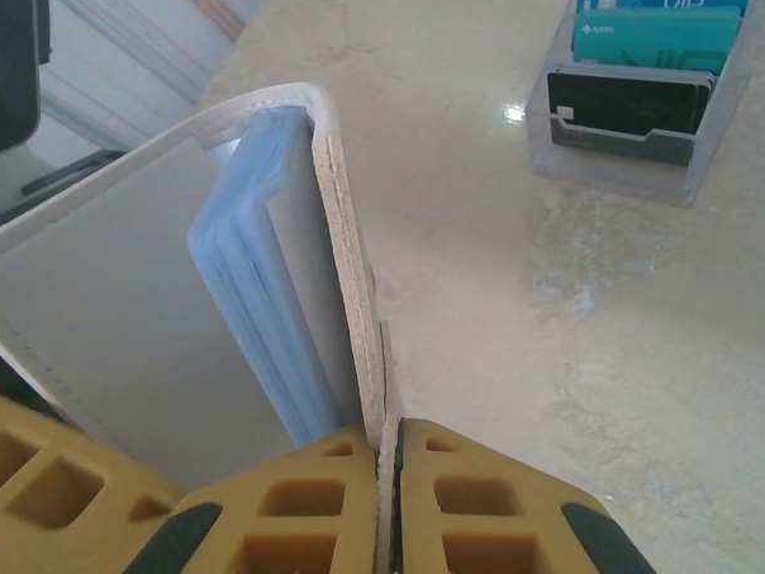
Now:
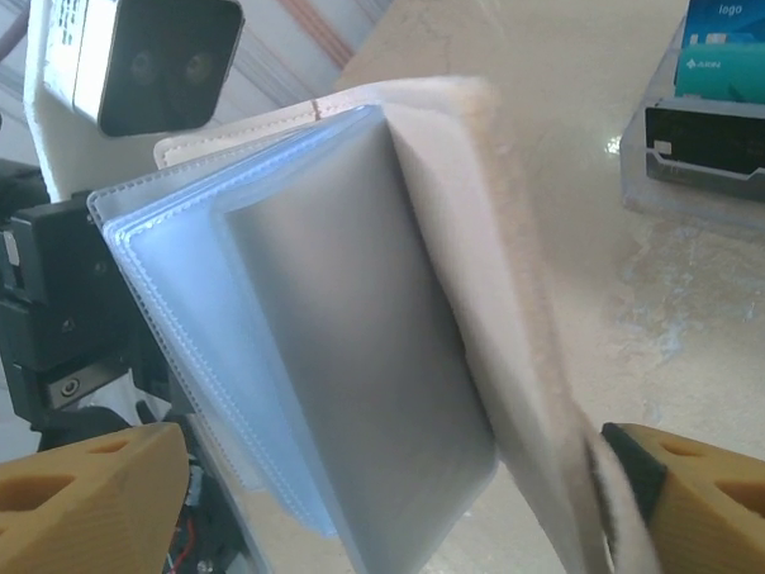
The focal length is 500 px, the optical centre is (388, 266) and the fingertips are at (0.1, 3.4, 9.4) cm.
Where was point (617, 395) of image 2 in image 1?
[539, 358]
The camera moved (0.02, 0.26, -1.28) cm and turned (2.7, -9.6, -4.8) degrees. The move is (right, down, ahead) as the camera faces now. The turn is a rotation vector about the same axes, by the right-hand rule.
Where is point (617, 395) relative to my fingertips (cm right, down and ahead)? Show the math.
In image 1: (539, 358)
Lens distortion: small, but the shift is too small to rely on once the turn is undone
Depth ≈ 29.7 cm
Right of the camera = (x - centre x) * depth / focal length = (617 - 388) * 29.7 / 500 = 13.6 cm
Down from the camera = (y - centre y) * depth / focal length = (395 - 266) * 29.7 / 500 = 7.7 cm
From the fingertips = (right, down, depth) - fingertips = (13.6, 7.7, 29.7) - (0.1, 3.4, 9.4) = (13.5, 4.3, 20.3) cm
Between the fingers? no
